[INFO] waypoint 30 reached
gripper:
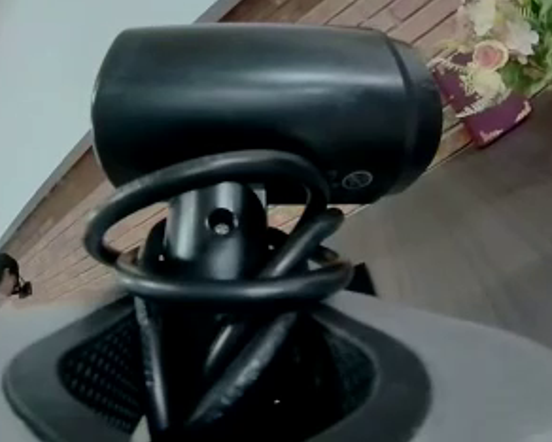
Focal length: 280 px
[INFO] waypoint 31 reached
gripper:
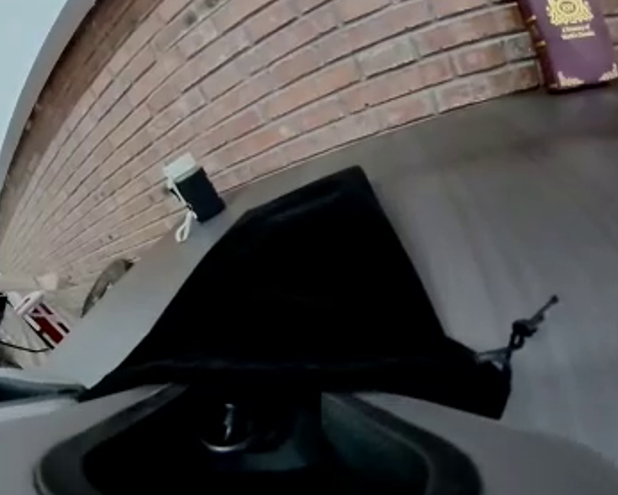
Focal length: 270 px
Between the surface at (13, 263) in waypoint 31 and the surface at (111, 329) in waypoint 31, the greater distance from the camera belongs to the surface at (13, 263) in waypoint 31.
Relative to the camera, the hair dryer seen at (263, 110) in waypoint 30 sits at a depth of 0.08 metres.
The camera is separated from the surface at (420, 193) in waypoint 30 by 0.67 metres.
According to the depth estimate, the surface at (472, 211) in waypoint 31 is 0.25 metres from the camera.
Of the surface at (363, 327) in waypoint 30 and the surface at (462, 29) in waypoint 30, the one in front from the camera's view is the surface at (363, 327) in waypoint 30.
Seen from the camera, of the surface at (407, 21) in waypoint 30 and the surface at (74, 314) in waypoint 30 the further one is the surface at (407, 21) in waypoint 30.
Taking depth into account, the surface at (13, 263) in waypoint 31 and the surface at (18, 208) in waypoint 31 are 1.44 metres apart.
